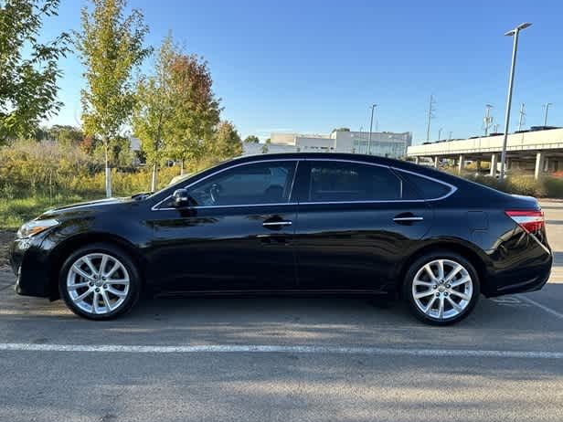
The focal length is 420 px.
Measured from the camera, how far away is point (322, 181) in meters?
4.25

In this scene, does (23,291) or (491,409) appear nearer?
(491,409)

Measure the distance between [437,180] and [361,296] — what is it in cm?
142

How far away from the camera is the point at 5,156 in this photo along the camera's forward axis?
16.3 meters

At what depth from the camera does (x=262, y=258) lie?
4.08 metres

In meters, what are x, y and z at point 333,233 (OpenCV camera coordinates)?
(0.50, 0.22, 4.10)

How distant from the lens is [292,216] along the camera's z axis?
4.08 m

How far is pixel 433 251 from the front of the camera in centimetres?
423

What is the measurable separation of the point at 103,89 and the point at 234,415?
33.9 ft

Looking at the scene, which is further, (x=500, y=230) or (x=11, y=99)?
(x=11, y=99)

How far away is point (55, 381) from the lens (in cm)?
301

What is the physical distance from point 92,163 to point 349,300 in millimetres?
18722

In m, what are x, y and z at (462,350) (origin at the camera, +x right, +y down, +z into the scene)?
(1.60, 1.23, 3.72)

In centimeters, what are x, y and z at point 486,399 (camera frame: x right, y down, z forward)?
(143, 132, 294)

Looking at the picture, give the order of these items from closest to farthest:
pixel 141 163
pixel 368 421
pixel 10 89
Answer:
1. pixel 368 421
2. pixel 10 89
3. pixel 141 163

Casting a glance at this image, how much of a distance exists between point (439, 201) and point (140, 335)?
316cm

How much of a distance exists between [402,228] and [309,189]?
0.99 meters

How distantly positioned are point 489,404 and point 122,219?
3.42 meters

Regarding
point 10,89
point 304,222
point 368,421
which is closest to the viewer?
point 368,421

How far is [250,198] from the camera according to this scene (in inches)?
165

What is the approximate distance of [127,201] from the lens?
4.26 meters

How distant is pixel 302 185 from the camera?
4.21m
